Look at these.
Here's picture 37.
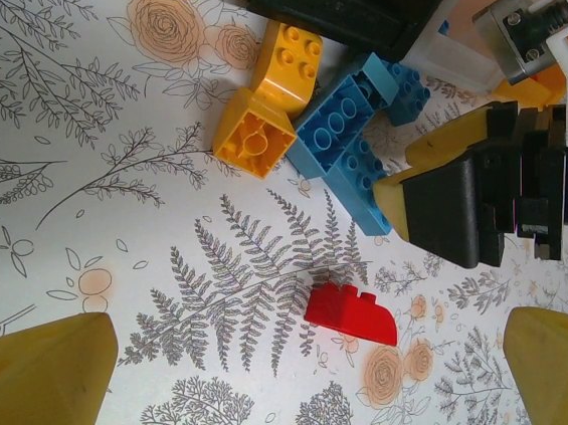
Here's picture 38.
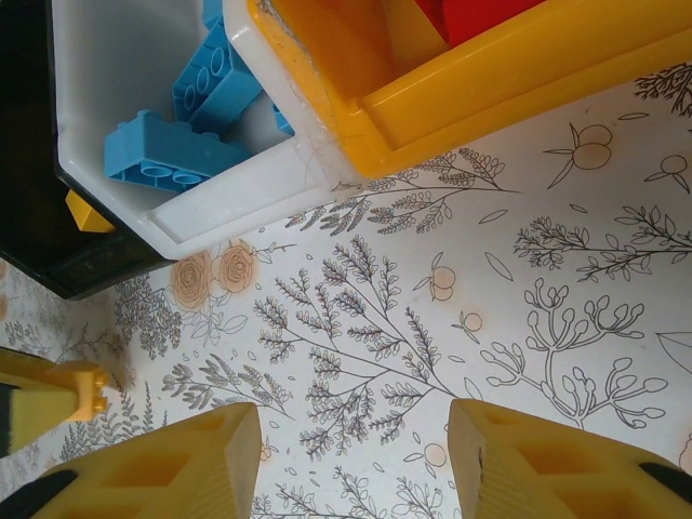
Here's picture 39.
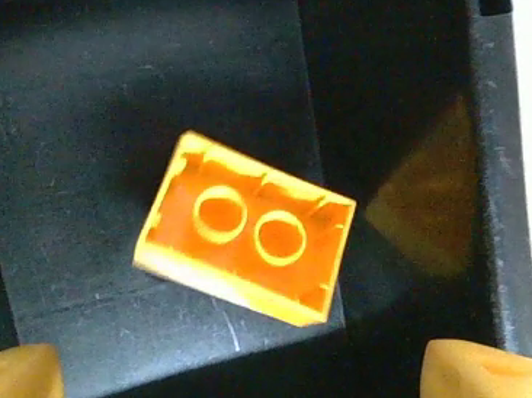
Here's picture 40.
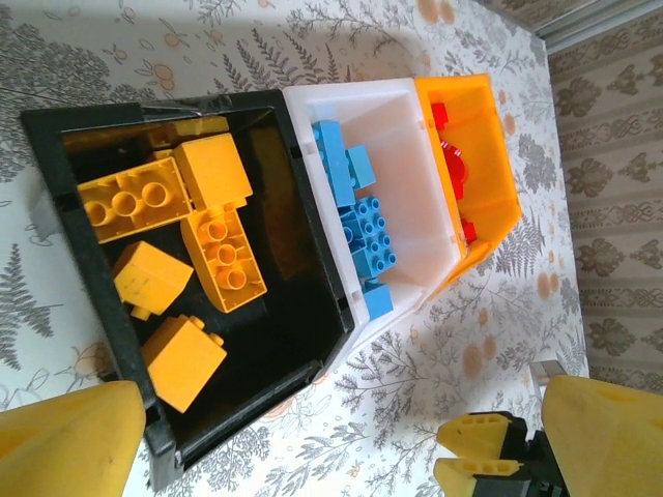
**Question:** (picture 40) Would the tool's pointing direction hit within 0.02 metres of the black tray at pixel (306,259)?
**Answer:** nope

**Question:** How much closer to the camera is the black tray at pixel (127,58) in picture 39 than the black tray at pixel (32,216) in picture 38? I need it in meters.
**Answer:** 0.110

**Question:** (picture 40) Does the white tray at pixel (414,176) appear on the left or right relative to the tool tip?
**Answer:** right

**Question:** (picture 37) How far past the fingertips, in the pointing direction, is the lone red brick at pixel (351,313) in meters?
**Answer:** 0.091

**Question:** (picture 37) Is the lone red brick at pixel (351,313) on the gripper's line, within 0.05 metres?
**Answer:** nope

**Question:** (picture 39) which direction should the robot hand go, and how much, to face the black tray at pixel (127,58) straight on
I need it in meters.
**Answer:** left 0.032, up 0.028

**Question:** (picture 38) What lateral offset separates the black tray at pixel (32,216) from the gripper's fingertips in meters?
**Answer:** left 0.204

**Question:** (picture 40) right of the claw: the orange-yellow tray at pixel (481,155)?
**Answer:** yep

